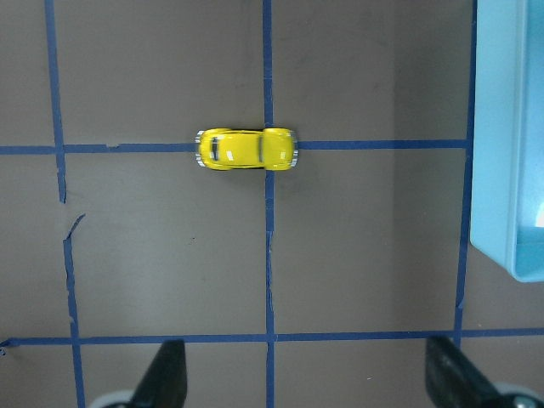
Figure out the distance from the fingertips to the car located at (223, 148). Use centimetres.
30.9 centimeters
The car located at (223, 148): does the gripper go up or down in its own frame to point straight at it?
up
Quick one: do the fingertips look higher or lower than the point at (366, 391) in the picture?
higher
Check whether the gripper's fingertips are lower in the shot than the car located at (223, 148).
yes
